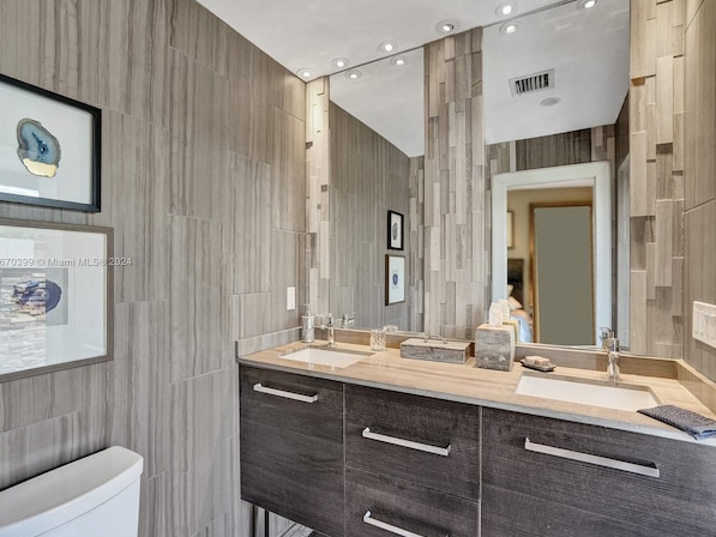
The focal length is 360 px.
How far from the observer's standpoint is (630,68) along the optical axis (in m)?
1.41

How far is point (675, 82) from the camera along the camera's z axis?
1322 millimetres

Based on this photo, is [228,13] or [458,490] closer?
[458,490]

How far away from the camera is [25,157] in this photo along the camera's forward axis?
103 cm

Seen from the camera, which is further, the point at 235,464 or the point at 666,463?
the point at 235,464

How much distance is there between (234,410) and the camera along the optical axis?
5.60 ft

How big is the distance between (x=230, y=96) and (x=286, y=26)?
0.41 meters

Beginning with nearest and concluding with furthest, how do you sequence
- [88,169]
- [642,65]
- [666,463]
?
1. [666,463]
2. [88,169]
3. [642,65]

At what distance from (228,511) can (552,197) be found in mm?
2041

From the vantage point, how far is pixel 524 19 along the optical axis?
155 centimetres

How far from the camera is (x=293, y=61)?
1.96 meters

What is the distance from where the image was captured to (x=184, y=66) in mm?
1479

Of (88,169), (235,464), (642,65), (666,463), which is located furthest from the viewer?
(235,464)

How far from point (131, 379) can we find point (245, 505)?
0.90m

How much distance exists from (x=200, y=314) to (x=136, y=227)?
441 mm

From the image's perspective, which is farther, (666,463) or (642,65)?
(642,65)

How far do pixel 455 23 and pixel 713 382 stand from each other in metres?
1.69

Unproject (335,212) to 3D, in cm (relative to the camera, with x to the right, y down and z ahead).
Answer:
(-13, -33, 211)

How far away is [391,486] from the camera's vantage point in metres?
1.31

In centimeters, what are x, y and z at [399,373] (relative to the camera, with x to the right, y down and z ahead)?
(17, 42, 143)

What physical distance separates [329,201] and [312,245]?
0.90ft

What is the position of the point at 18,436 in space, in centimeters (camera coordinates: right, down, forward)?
(-96, 47, 103)

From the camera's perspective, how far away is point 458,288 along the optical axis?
5.73ft
